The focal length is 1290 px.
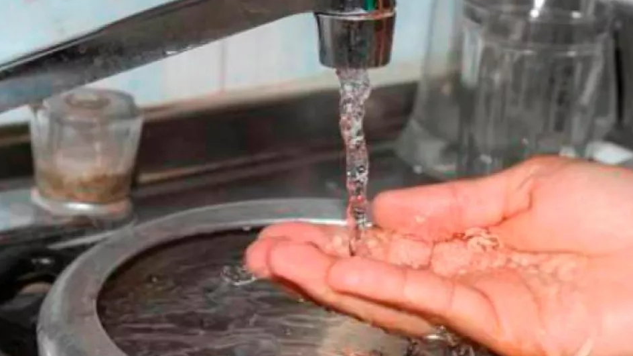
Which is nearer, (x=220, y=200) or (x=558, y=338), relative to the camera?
(x=558, y=338)

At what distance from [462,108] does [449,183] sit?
27 centimetres

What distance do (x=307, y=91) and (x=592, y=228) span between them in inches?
12.9

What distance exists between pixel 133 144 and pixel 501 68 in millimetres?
250

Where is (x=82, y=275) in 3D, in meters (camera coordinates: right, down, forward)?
(-0.09, 0.04, 0.51)

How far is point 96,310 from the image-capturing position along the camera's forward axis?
488mm

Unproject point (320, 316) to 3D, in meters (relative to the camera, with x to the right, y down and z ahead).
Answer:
(0.00, 0.06, 0.52)

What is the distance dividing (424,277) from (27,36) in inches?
13.0

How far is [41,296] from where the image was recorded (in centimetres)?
65

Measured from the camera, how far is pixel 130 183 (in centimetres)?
74

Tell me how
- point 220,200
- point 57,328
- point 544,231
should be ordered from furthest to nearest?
point 220,200 → point 544,231 → point 57,328

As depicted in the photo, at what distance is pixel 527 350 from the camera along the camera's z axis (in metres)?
0.48

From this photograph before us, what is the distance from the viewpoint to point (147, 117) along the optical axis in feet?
2.51

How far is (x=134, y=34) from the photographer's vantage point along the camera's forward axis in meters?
0.53

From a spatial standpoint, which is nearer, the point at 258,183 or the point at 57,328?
the point at 57,328

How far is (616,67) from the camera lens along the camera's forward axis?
2.94ft

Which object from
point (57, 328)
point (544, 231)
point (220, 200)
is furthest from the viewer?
point (220, 200)

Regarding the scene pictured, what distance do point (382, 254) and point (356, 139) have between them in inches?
2.0

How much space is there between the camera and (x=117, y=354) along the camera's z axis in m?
0.45

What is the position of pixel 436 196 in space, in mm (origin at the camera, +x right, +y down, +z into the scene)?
(52, 8, 562)

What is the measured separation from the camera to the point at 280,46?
82 centimetres

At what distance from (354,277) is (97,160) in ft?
0.87

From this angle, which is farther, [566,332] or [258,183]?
[258,183]
